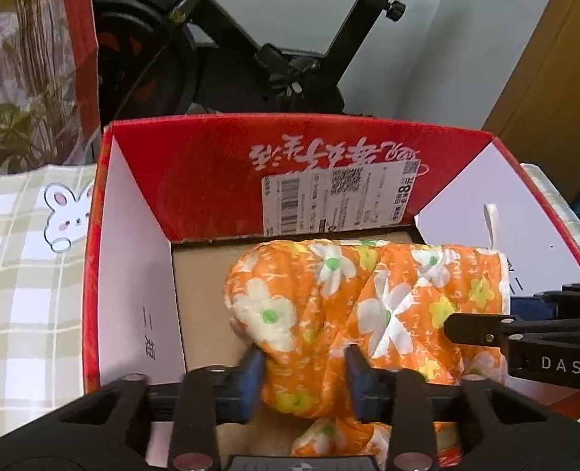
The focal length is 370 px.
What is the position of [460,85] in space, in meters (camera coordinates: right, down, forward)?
(0.427, -0.390, 0.830)

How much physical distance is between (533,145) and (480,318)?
0.651 m

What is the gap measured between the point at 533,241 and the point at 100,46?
1.013 metres

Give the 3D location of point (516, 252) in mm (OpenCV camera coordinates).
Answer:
(182, 11, 261)

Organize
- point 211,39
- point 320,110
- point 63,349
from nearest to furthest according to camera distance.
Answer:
point 63,349, point 211,39, point 320,110

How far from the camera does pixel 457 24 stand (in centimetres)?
85.0

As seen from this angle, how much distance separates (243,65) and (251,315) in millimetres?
898

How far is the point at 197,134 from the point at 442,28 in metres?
1.033

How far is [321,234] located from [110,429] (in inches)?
11.05

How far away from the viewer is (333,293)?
15.6 cm

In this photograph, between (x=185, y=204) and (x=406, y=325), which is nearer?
(x=406, y=325)

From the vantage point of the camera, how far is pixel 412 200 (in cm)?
32.9

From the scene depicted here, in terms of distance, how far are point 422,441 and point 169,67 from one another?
39.82 inches

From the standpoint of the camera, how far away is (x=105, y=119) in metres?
0.967

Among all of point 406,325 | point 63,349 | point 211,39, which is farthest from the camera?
point 211,39

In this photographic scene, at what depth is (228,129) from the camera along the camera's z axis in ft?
0.760

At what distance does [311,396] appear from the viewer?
0.478ft

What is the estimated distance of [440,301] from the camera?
7.20 inches

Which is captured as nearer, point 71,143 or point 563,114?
point 563,114

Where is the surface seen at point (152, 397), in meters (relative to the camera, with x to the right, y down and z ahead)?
(-0.037, 0.042, 0.088)

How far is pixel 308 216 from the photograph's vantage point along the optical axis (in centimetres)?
31.1

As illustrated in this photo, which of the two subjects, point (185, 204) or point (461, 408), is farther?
point (185, 204)

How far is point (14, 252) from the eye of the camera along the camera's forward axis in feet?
0.893
